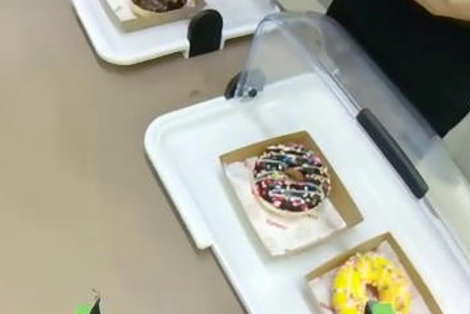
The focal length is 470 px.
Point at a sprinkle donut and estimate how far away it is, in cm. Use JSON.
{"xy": [290, 176], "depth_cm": 55.0}
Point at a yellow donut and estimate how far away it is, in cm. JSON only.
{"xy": [369, 276], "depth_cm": 49.8}
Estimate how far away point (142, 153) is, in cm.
58.2
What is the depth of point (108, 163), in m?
0.56
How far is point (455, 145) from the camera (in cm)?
197.8
